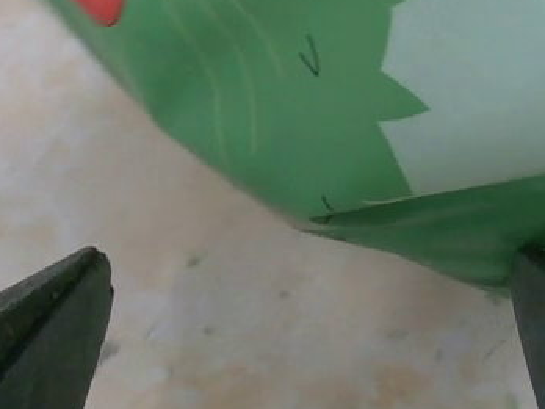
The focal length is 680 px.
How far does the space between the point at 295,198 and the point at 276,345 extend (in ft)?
0.329

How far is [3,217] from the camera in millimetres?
215

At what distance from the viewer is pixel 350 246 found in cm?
20.2

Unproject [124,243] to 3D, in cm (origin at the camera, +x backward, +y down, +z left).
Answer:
(-20.9, 1.1, 4.4)

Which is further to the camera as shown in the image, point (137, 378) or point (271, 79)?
point (137, 378)

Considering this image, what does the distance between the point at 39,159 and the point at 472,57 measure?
0.170 m

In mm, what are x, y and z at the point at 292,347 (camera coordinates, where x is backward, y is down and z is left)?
(-199, 41, -6)

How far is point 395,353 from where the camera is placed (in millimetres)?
195

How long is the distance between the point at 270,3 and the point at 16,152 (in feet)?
0.490

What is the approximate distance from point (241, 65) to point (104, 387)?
132 millimetres

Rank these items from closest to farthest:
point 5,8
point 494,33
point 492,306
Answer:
1. point 494,33
2. point 492,306
3. point 5,8

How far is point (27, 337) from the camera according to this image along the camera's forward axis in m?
0.113

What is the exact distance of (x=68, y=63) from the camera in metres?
0.222

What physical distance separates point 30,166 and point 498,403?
157 millimetres

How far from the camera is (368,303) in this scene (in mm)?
199

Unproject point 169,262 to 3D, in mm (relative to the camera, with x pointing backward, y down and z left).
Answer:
(-207, 17, 30)

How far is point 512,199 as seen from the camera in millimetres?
119

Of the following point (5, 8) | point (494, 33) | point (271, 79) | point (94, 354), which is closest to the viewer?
point (494, 33)

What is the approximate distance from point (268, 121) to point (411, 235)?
0.040 metres

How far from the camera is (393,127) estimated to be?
3.43 inches

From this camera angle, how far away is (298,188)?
10.6cm

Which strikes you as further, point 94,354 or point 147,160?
point 147,160

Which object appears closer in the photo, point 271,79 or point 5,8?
point 271,79
